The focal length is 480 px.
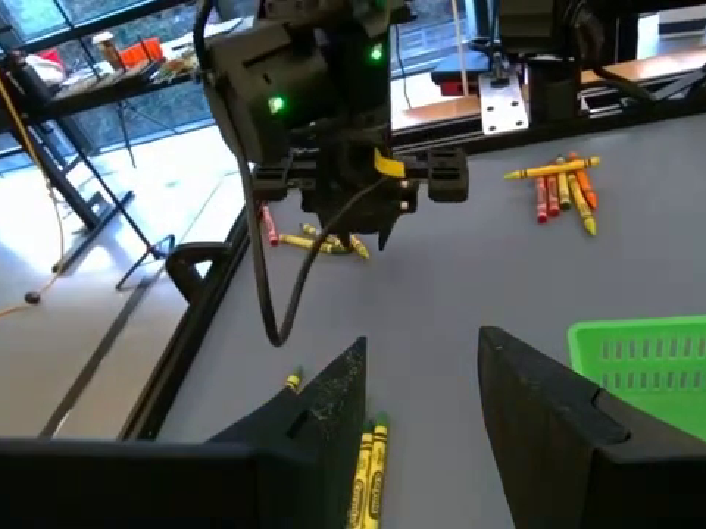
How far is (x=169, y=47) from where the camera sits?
2053 millimetres

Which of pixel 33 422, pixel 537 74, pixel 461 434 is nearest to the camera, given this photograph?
pixel 461 434

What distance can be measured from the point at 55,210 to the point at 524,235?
3.362 m

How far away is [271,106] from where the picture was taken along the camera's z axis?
11.25 inches

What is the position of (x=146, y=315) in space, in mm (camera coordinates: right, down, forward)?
(-860, 212, 2006)

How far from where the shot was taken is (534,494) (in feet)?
0.240

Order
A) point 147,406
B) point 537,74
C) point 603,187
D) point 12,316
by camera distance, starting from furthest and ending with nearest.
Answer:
point 12,316 → point 537,74 → point 603,187 → point 147,406

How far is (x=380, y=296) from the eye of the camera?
42.3 centimetres

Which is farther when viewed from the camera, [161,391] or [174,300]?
[174,300]

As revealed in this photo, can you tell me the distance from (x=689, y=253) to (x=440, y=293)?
194mm

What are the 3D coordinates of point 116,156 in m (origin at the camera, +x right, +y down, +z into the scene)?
(-1.752, -0.804, 3.586)

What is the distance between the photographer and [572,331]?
0.877ft

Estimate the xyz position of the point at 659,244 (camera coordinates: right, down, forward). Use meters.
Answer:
(0.246, -0.016, 0.371)

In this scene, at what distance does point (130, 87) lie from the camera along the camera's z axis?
179.4 cm

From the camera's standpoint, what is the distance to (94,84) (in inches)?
74.62

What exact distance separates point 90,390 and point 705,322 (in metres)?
1.924

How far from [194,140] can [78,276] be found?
56.85 inches

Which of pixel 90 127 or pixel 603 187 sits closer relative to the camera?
pixel 603 187

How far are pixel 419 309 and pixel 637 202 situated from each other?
0.720 feet

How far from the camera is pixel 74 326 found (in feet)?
6.839

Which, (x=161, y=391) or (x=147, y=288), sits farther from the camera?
(x=147, y=288)

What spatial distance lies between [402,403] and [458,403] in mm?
39

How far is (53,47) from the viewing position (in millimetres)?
3173
